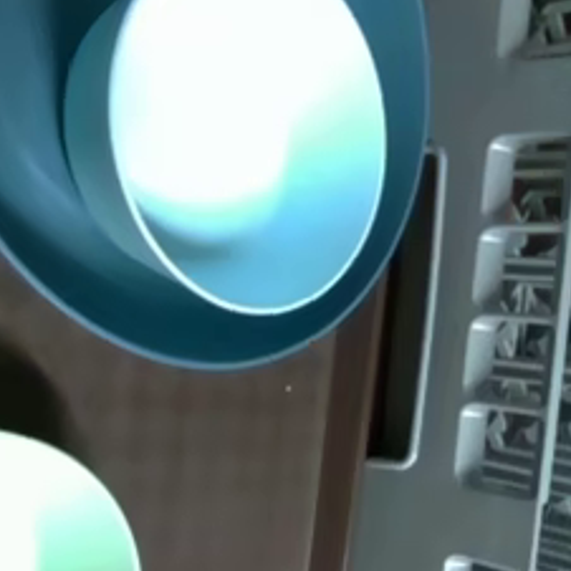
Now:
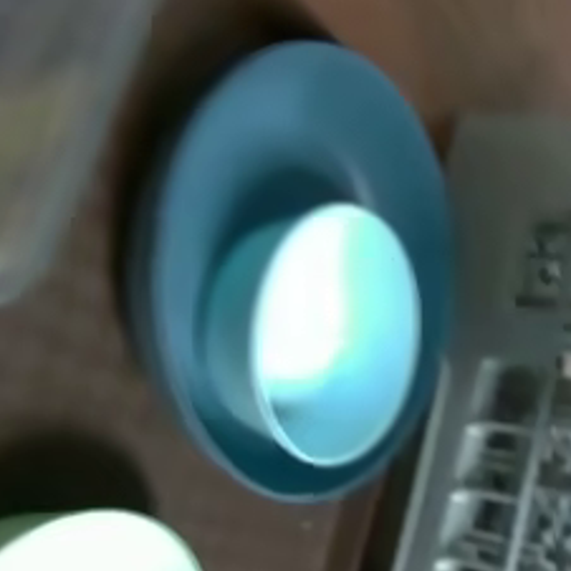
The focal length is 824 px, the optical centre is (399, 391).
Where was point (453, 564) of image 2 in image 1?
[483, 410]
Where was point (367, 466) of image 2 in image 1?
[341, 306]
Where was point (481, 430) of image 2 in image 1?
[500, 236]
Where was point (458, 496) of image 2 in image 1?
[479, 324]
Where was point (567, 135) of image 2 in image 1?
out of view
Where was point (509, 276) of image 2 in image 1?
[510, 22]
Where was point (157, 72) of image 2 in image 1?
out of view
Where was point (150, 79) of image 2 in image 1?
out of view
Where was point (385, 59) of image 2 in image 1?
out of view
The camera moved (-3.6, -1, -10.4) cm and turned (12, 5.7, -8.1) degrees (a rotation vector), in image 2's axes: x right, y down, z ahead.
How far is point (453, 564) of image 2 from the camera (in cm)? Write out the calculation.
Match in image 1: (483, 410)
Lens distortion: small
Corrected for the turn = (483, 410) rotated by (-12, -5.7, 8.1) degrees = (386, 591)
Shift in x = 386 − 453 = -67 px
Pixels from centre = 386 − 399 = -13 px
Depth = (focal length × move right − pixels from centre × move ahead) ÷ shift = (824 × (-3.6) − (-13) × (-10.4)) ÷ (-67) = (-2966.4 − 135.2) ÷ (-67) = -3101.6 ÷ (-67) = 46.3 cm
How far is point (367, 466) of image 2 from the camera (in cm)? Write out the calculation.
Match in image 1: (341, 306)
Lens distortion: small
Corrected for the turn = (341, 306) rotated by (-12, -5.7, 8.1) degrees = (258, 465)
Shift in x = 258 − 367 = -109 px
Pixels from centre = 258 − 399 = -141 px
Depth = (focal length × move right − pixels from centre × move ahead) ÷ shift = (824 × (-3.6) − (-141) × (-10.4)) ÷ (-109) = (-2966.4 − 1466.4) ÷ (-109) = -4432.8 ÷ (-109) = 40.7 cm
